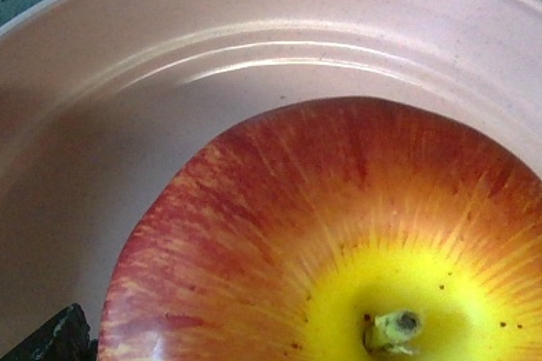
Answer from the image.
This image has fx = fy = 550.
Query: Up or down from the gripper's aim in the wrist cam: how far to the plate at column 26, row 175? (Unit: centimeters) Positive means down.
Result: -1.2
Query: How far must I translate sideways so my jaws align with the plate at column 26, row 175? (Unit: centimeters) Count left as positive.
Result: 6.1
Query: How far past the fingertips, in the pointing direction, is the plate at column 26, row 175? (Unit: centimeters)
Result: 3.1
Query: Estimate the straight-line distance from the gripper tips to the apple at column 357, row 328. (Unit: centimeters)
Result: 3.4
